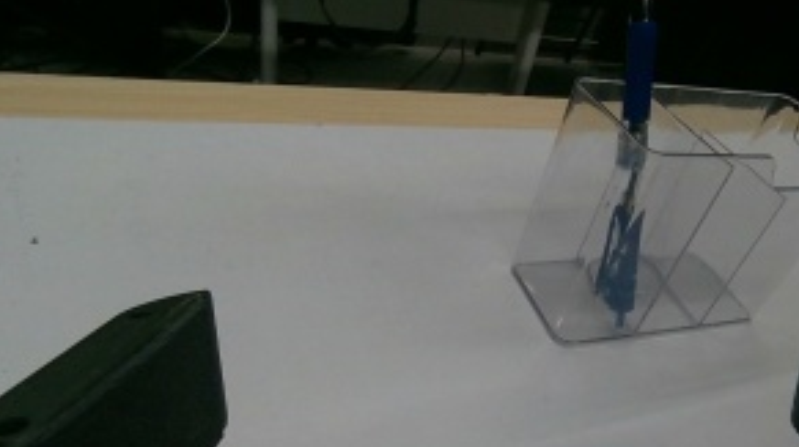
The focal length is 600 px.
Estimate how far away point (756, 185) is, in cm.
23.7
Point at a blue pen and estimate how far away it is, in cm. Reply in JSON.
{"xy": [624, 231], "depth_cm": 23.3}
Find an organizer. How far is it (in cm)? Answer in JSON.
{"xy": [737, 193], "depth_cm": 23.7}
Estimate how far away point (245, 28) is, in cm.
170.2
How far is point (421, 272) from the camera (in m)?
0.289
